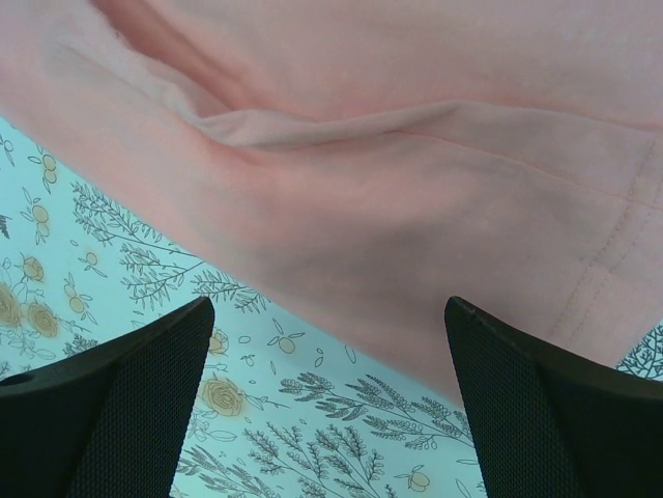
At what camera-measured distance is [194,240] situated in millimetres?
207

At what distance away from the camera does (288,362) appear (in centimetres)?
21.5

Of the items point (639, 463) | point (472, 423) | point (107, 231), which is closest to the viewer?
point (639, 463)

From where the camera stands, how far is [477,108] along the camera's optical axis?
0.14m

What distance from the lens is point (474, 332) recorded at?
11.8cm

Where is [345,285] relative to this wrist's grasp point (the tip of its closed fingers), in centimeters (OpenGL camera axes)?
(0.8, 0.5, -3.6)

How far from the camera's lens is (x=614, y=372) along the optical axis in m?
0.08

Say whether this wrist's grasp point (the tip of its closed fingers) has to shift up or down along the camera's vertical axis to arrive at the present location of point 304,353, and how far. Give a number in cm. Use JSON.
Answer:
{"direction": "down", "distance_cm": 3.2}

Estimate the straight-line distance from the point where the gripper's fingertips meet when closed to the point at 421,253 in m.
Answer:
0.05

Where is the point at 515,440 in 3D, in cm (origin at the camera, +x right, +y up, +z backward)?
(4.2, -4.3, -9.2)

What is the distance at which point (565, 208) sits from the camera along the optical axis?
0.15 metres

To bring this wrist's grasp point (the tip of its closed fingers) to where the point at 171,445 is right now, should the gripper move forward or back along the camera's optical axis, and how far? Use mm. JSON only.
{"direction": "back", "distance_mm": 39}

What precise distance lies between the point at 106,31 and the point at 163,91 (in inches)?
1.49

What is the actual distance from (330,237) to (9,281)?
246mm

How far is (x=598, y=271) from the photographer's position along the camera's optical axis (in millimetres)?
150

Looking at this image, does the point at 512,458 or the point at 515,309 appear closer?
the point at 512,458

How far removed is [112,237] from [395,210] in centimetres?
16.4

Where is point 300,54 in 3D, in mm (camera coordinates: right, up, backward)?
(-12, 79, -160)

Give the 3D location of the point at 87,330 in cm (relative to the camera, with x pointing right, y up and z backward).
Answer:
(-16.1, -5.1, -26.6)

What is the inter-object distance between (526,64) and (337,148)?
0.243ft

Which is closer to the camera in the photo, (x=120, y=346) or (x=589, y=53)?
(x=120, y=346)

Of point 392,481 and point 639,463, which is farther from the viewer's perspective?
point 392,481

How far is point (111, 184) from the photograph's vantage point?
0.21 m

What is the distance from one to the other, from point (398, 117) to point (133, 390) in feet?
0.41

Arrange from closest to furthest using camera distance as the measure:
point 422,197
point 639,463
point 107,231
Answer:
point 639,463 < point 422,197 < point 107,231

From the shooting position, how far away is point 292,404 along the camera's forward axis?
22.4 cm

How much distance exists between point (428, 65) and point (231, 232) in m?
0.11
